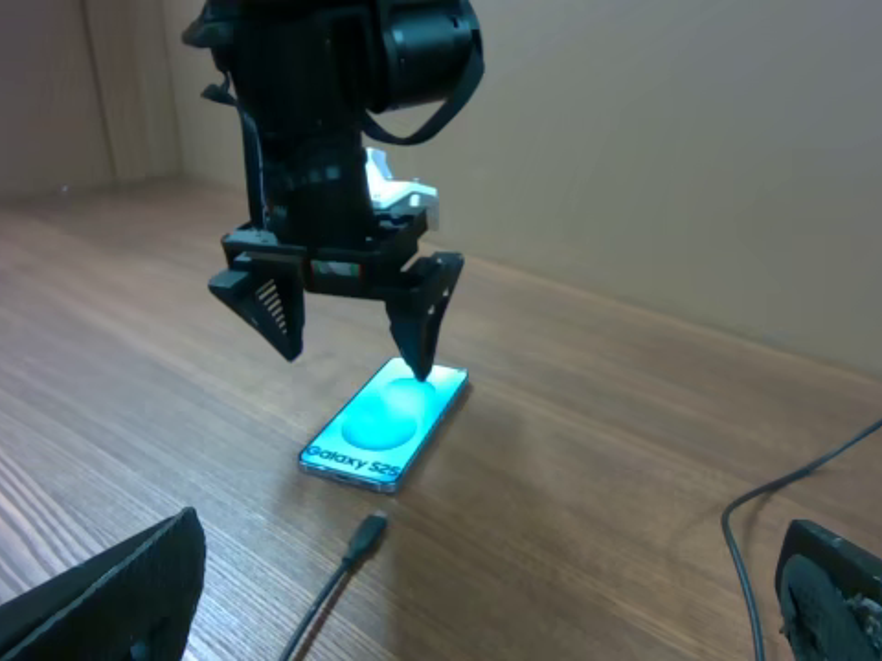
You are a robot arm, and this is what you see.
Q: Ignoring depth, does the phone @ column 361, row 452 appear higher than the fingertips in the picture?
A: yes
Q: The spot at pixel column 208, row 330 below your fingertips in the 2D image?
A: no
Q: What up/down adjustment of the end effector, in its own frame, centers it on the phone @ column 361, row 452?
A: down: 15.6 cm
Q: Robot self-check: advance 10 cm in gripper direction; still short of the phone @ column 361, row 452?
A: yes
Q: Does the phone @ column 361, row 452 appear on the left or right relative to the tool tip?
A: left
